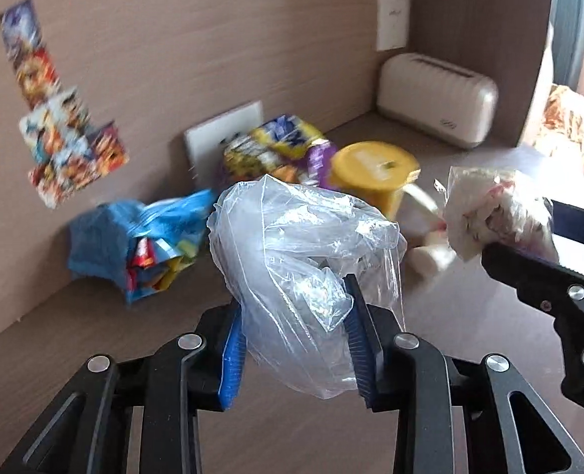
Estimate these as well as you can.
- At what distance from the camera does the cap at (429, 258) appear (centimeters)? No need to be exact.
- around 22 cm
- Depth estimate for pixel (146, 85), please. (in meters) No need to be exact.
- around 0.20 m
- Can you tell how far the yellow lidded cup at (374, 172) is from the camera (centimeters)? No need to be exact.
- around 19 cm
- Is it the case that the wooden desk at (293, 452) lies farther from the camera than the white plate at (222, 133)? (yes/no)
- no
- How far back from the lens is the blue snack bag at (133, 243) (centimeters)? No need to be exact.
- around 19 cm
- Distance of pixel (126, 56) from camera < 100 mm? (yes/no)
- no
